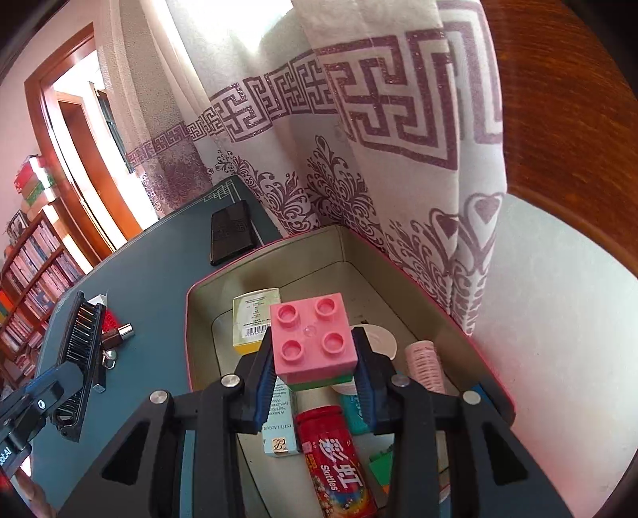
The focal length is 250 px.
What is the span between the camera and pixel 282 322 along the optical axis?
0.10m

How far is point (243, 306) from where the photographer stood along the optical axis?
0.21 metres

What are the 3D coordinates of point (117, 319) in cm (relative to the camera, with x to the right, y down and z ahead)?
(-35.1, 8.3, 32.6)

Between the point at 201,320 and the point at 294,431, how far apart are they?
0.15m

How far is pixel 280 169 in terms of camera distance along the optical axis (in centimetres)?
20.2

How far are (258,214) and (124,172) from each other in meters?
2.98

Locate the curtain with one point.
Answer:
(359,179)

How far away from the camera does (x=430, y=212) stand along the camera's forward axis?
0.10m

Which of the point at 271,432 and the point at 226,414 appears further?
the point at 271,432

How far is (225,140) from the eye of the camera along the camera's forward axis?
1.116 feet

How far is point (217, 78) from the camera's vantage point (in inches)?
5.24

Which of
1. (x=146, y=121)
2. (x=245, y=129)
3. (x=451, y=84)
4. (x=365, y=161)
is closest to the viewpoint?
(x=451, y=84)

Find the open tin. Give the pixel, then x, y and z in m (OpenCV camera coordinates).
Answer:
(191, 318), at (-0.115, 0.043, 0.207)

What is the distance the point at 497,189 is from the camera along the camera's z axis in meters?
0.07

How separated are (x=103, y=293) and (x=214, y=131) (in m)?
0.43

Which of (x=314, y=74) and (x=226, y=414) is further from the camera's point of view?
(x=314, y=74)

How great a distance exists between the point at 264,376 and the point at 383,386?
0.04 meters

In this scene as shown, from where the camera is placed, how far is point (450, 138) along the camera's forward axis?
0.205ft

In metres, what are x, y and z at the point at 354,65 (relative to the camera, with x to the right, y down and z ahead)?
(0.015, -0.077, 0.066)

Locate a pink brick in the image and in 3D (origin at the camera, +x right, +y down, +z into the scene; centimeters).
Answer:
(313, 338), at (-0.1, 2.7, 9.7)
